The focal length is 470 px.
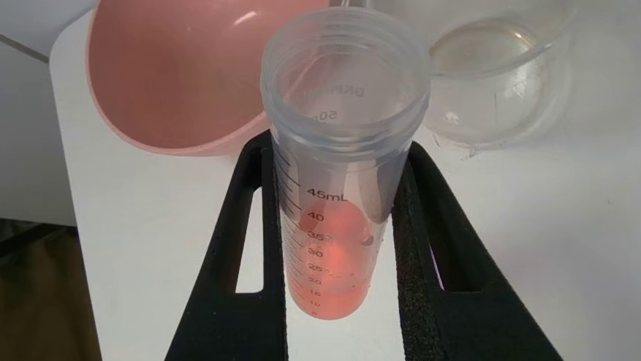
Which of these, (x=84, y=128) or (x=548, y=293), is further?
(x=84, y=128)

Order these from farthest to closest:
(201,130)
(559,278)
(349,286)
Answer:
1. (201,130)
2. (559,278)
3. (349,286)

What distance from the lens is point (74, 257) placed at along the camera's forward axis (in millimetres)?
1285

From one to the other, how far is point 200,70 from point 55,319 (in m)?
1.26

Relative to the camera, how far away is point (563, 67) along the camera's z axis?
0.25 metres

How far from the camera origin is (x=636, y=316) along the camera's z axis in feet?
0.72

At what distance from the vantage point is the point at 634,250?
8.77 inches

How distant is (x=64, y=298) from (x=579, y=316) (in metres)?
1.36

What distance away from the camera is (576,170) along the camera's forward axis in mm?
236

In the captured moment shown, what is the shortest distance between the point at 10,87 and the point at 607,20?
465 millimetres

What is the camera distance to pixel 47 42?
386mm

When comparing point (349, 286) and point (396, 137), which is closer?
point (396, 137)

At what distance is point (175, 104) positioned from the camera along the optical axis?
29.3cm

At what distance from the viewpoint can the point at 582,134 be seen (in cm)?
23.8

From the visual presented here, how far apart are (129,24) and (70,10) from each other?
0.427ft

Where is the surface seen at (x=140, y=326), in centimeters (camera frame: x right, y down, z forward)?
(-11.8, 9.6, 30.6)

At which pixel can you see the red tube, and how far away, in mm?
[343,145], 91 mm

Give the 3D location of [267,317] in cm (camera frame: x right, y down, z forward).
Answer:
(-0.9, 2.2, 7.6)
